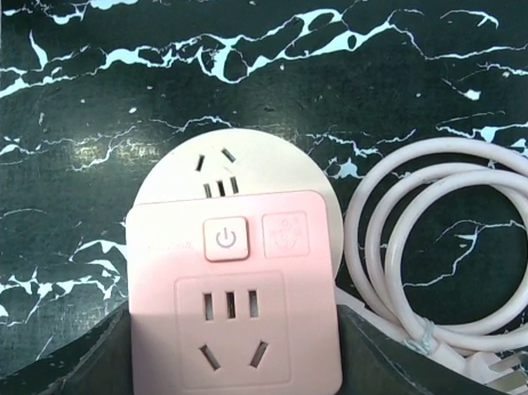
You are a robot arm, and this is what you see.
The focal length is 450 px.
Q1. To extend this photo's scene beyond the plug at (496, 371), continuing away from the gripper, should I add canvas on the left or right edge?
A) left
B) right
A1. B

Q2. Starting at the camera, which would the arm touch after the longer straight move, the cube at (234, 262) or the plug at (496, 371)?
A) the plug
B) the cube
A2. A

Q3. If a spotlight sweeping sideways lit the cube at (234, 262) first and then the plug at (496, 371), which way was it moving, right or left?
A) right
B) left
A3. A

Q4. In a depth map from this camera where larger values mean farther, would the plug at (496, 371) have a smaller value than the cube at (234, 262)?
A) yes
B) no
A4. B

